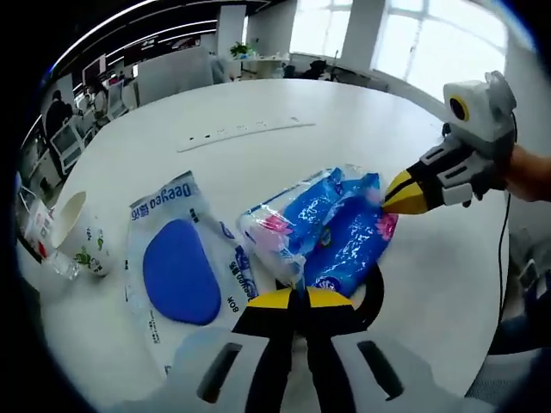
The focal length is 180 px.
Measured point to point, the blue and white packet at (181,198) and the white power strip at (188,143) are 0.164 meters apart.
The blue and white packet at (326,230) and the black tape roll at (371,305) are 0.085 meters apart.
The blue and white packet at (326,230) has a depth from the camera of 0.142 meters.
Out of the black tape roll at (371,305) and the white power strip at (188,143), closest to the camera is the black tape roll.
